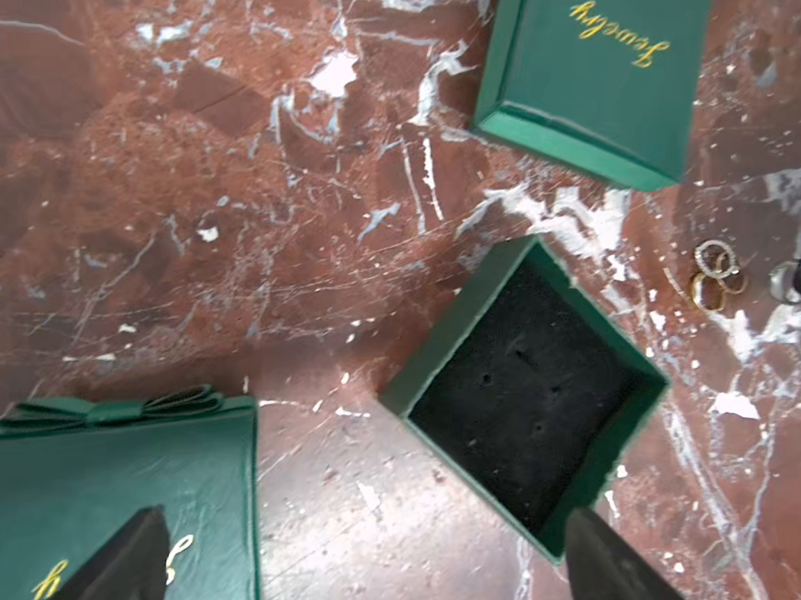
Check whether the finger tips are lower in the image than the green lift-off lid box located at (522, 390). Yes.
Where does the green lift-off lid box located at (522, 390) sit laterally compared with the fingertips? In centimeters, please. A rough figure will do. Right 6 centimeters.
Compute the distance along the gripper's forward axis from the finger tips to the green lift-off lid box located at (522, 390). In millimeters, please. 83 millimeters.
